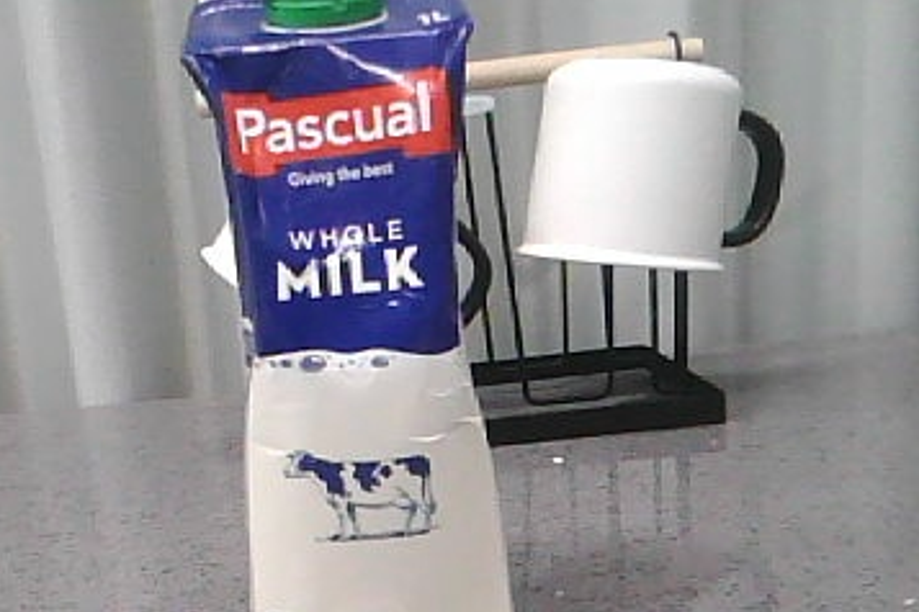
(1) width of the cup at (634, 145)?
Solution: 8.6 cm wide.
